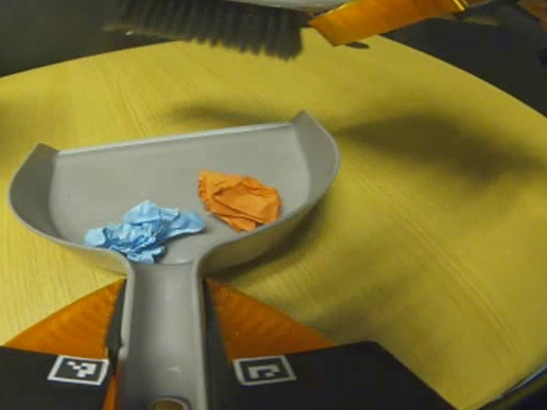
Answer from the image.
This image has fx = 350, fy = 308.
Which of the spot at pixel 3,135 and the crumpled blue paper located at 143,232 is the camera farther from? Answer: The spot at pixel 3,135
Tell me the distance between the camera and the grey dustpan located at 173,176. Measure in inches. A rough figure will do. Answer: Approx. 9 in
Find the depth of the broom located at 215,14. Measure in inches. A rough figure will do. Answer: Approx. 8 in
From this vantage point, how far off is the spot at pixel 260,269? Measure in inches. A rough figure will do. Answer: Approx. 8 in
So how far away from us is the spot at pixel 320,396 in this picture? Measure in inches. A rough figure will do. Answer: Approx. 3 in
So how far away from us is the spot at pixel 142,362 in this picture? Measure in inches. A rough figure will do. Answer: Approx. 4 in
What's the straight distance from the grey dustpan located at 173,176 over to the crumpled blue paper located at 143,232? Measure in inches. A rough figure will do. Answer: Approx. 3 in
